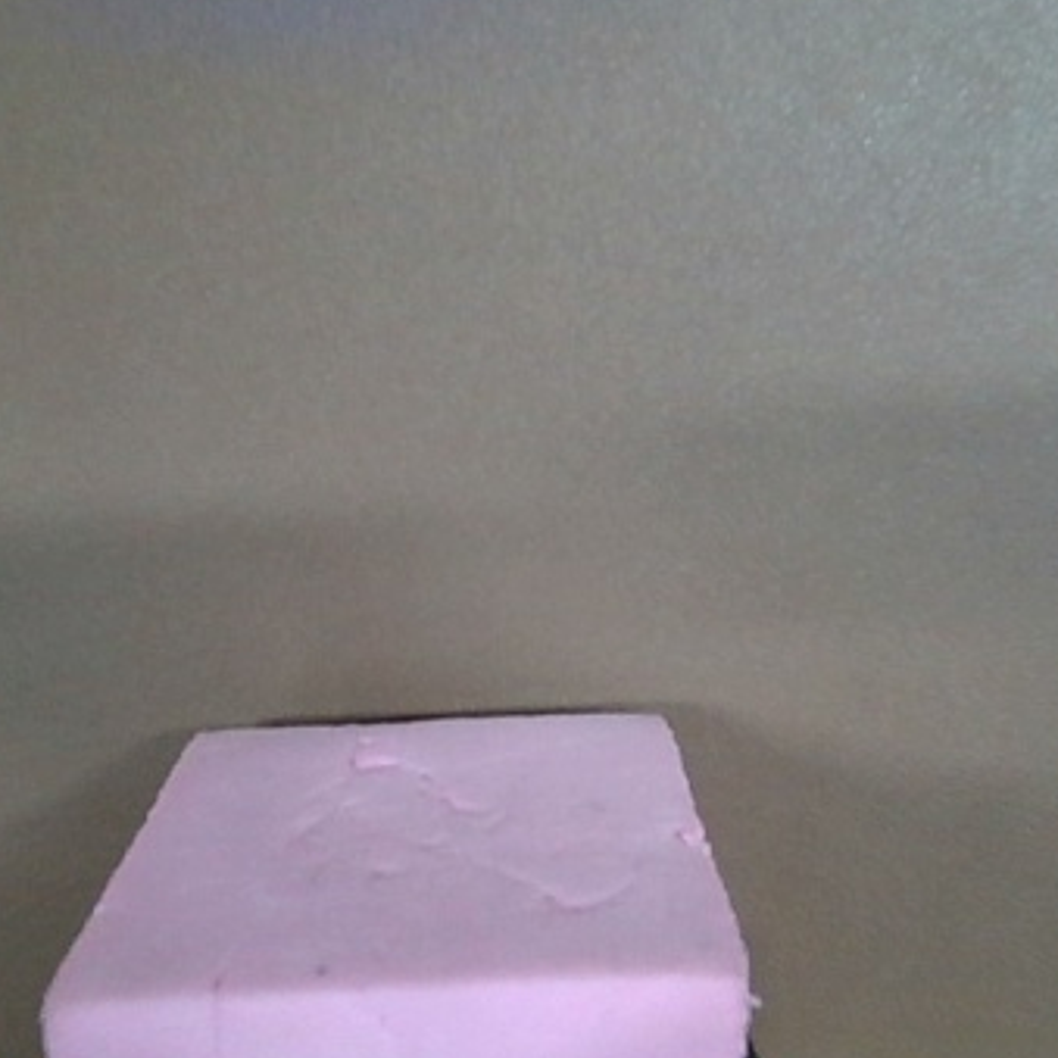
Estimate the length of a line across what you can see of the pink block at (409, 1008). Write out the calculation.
Physical size ≈ 6.2 cm
Endpoints: (45, 1008), (747, 1008)
Apparent size = 747 − 45 = 702 px
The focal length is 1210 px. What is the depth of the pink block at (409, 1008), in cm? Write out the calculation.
Distance = focal length × physical size ÷ apparent size = 1210 × 6.2 ÷ 702 = 10.7 cm
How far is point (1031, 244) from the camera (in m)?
0.16
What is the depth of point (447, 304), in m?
0.16
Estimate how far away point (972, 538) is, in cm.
16.9
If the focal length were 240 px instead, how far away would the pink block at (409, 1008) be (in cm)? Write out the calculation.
Distance = focal length × physical size ÷ apparent size = 240 × 6.2 ÷ 702 = 2.1 cm
